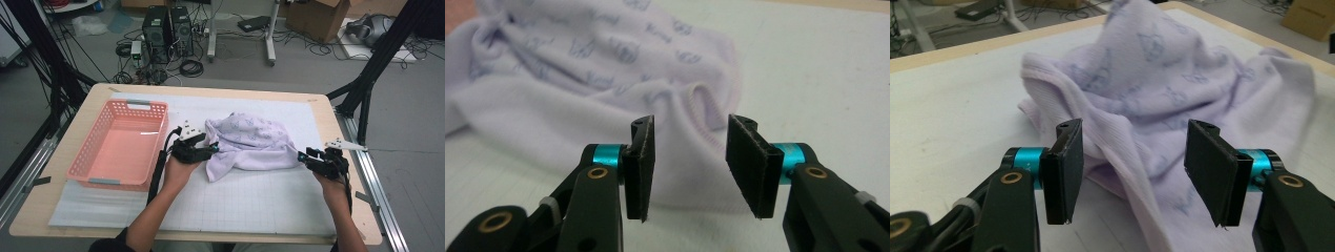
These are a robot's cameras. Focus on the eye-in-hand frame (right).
Can you tell how far the spot at pixel <954, 28> is from the camera? In cm, please. -> approx. 167.4 cm
How far is the spot at pixel <1186, 10> from where the picture was taken? In cm, please. -> approx. 49.6 cm
depth of the spot at pixel <1283, 28>
In cm, please. -> approx. 226.1 cm
Report the depth value at the spot at pixel <1298, 139>. In cm, please. -> approx. 23.0 cm
How much more remote from the camera is the spot at pixel <1265, 18> than the spot at pixel <895, 150>? In cm, please. -> approx. 224.2 cm
how far away is the spot at pixel <1084, 188> from the camera in this shot
In cm, please. -> approx. 17.4 cm
Estimate the distance that separates the spot at pixel <895, 150> and the spot at pixel <1265, 18>. In cm, please. -> approx. 311.3 cm
